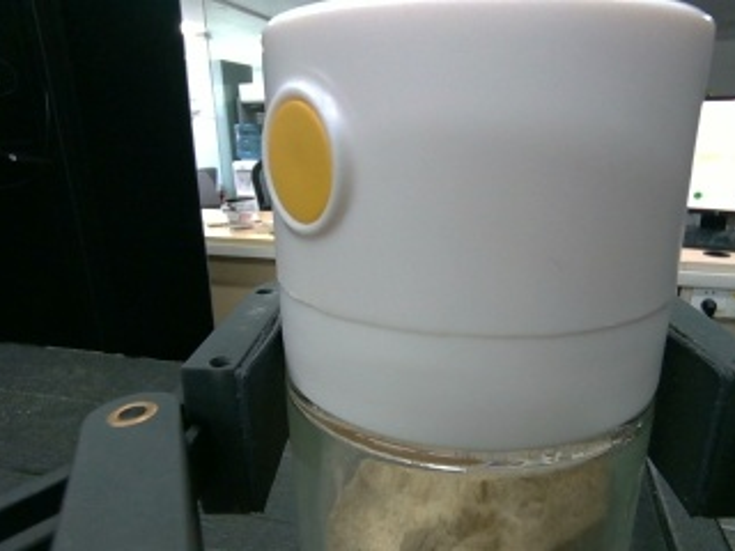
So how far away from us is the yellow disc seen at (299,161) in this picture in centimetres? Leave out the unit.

6.1

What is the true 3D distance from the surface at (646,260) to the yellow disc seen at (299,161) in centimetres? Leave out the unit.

4.5

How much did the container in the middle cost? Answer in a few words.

Can't tell from the photo.

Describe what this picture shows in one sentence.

A clear glass container with a tall white top bearing a yellow oval button sits between dark gripper jaws, with an office-like room in the background.

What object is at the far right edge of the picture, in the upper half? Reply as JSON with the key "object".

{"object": "computer monitor"}

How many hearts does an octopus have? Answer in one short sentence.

An octopus has three hearts.

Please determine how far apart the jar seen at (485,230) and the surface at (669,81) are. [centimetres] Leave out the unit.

2.7

